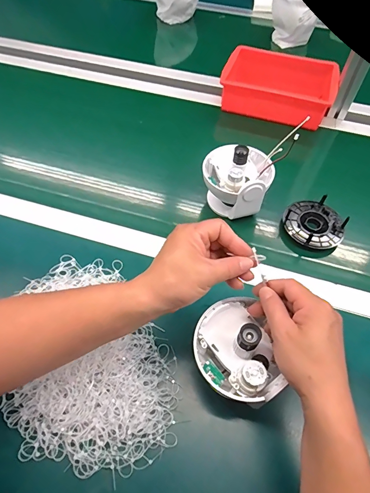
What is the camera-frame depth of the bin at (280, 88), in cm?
75.5
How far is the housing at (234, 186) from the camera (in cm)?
55.5
